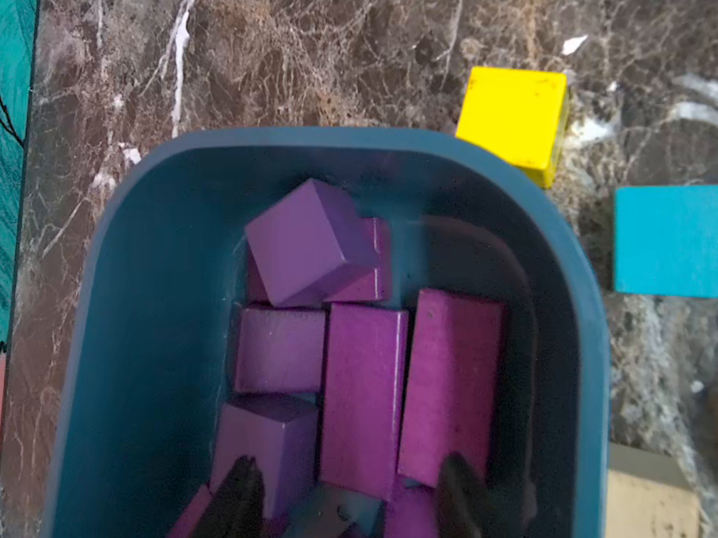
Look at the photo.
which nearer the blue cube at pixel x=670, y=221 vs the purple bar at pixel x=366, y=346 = blue cube
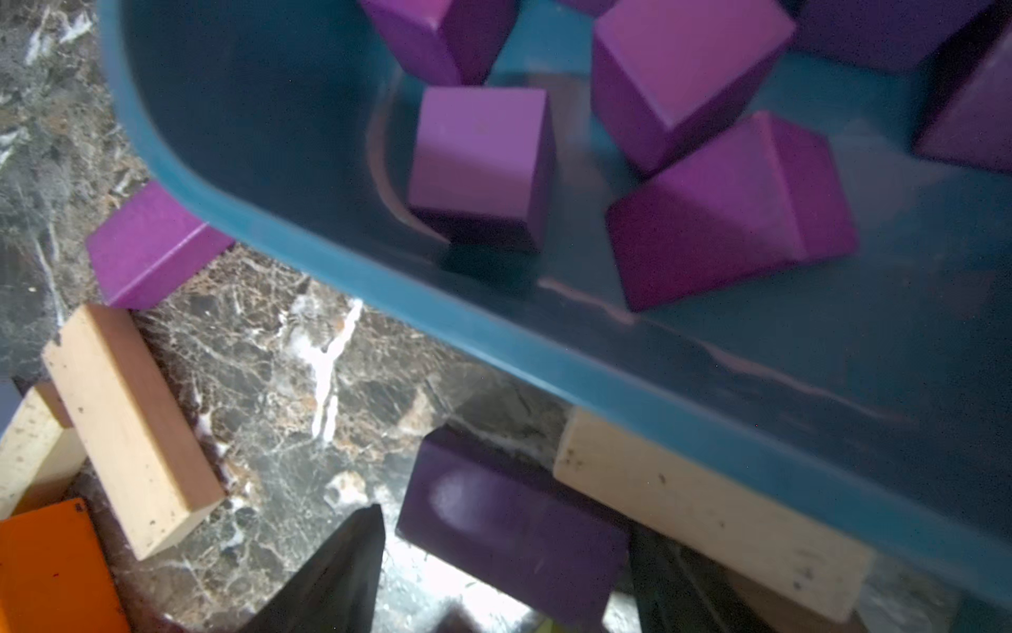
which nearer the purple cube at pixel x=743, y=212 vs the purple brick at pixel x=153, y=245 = purple cube
